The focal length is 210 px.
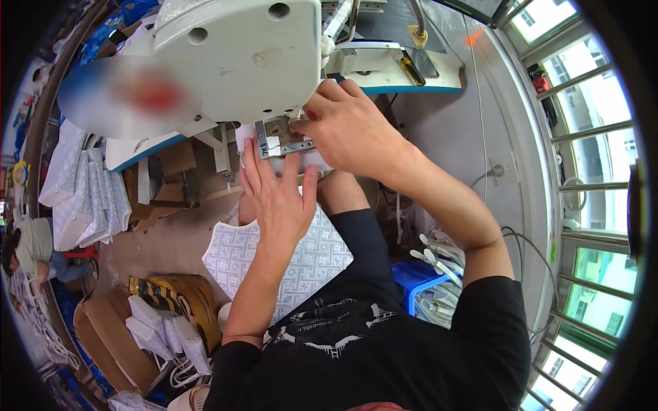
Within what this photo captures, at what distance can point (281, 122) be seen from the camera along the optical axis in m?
0.296

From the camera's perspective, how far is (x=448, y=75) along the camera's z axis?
444mm

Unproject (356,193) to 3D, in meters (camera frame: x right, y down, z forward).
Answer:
(0.096, -0.049, 0.568)

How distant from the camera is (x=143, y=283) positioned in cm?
87.0

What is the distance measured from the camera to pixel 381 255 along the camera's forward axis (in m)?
0.549

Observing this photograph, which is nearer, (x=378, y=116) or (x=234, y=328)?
(x=378, y=116)

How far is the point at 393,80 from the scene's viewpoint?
1.447ft

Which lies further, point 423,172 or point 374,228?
point 374,228

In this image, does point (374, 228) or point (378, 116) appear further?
point (374, 228)

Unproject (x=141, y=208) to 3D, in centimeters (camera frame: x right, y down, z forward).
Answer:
(-65.1, -1.4, 57.0)

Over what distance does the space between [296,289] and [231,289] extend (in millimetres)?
152

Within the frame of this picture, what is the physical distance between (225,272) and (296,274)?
0.165m

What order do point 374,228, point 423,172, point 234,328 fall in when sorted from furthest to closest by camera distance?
point 374,228
point 234,328
point 423,172

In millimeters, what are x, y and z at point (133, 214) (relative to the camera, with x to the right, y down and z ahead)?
(-656, 9, 529)

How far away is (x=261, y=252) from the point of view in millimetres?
323

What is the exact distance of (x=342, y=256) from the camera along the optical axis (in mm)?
483

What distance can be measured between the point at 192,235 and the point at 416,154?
4.141 feet

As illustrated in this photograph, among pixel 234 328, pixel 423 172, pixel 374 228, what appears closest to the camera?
pixel 423 172

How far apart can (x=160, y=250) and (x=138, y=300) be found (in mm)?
383

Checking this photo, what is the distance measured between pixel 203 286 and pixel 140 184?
29.19 inches

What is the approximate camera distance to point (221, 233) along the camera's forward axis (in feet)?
1.493

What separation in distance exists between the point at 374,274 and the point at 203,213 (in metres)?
1.027

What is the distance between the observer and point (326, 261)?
18.54 inches
